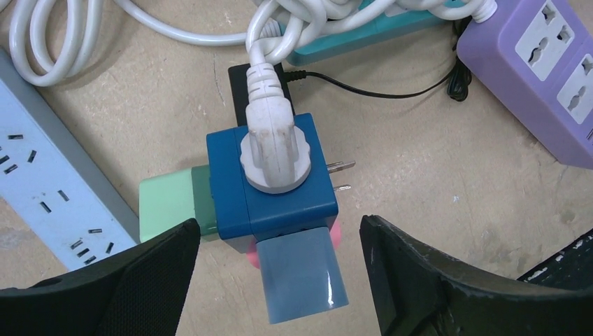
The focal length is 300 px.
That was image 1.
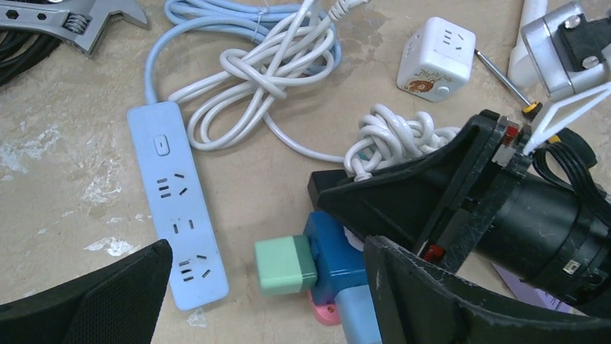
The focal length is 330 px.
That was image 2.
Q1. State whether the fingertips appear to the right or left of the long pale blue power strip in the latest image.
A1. Right.

